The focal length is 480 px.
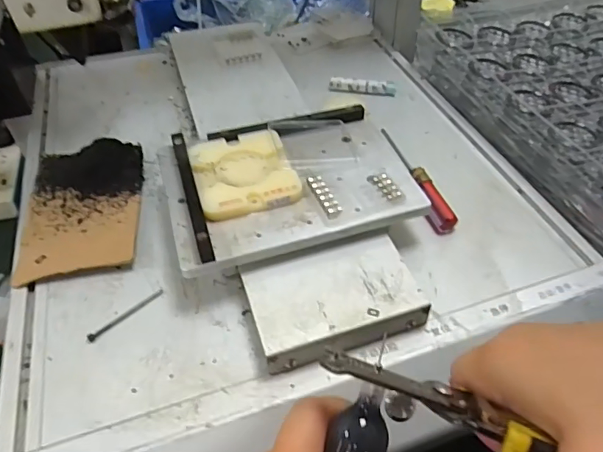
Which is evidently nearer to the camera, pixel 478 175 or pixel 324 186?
pixel 324 186

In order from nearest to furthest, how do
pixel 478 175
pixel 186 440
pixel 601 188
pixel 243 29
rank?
1. pixel 186 440
2. pixel 601 188
3. pixel 478 175
4. pixel 243 29

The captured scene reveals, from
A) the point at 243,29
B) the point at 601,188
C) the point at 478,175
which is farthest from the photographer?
the point at 243,29

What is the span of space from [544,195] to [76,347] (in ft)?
1.361

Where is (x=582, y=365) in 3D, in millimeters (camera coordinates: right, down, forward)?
(100, 50, 164)

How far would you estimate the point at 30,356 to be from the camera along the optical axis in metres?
0.344

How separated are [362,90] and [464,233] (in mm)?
249

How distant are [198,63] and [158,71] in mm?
77

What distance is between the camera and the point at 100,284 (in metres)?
0.383

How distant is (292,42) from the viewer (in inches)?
26.70

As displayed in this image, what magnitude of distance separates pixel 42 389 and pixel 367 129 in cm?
33.5

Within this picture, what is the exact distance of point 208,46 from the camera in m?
0.608

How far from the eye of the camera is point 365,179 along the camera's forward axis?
400mm

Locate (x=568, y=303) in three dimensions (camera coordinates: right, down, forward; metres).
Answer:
(0.205, 0.060, 0.354)

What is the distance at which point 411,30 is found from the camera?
0.616 metres

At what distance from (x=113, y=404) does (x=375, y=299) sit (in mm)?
184

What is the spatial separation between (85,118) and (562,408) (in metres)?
0.550

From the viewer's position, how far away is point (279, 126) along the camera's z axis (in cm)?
43.8

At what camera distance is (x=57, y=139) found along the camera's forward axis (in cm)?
52.5

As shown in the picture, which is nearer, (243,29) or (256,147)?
(256,147)

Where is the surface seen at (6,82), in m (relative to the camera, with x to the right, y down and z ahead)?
(-0.312, -0.153, 0.530)

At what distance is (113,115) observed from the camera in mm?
560

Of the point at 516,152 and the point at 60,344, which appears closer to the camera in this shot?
the point at 60,344
